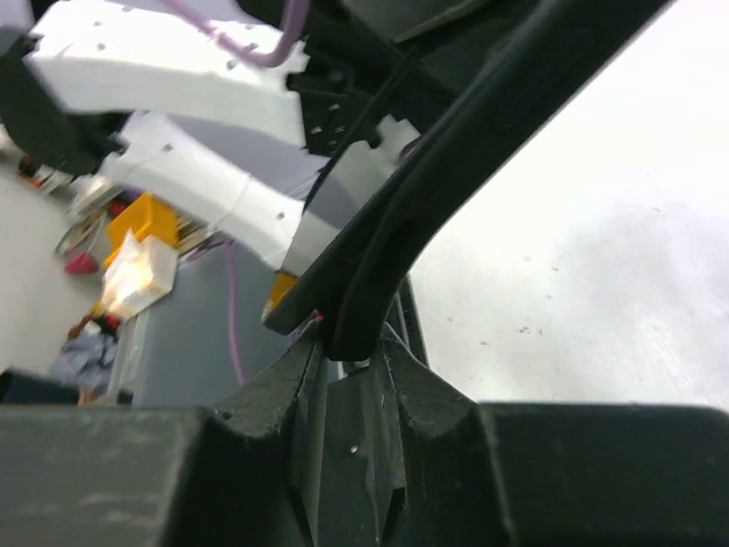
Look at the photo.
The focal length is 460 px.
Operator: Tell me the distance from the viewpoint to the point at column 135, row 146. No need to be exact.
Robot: 15 inches
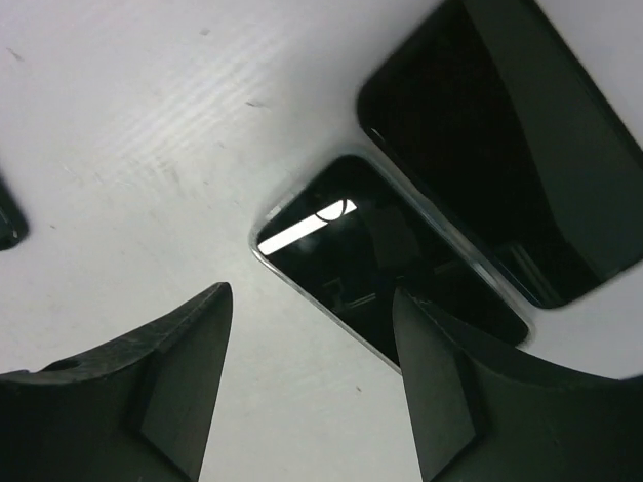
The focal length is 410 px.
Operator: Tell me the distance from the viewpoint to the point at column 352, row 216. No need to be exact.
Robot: 7 inches
